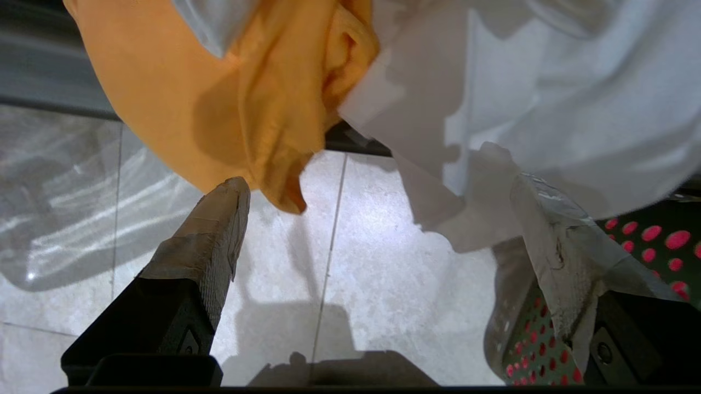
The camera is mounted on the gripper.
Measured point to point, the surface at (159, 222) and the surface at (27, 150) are 226mm apart.
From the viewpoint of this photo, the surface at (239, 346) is 556mm away.
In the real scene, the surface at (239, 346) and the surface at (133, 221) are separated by 254mm, point to point.
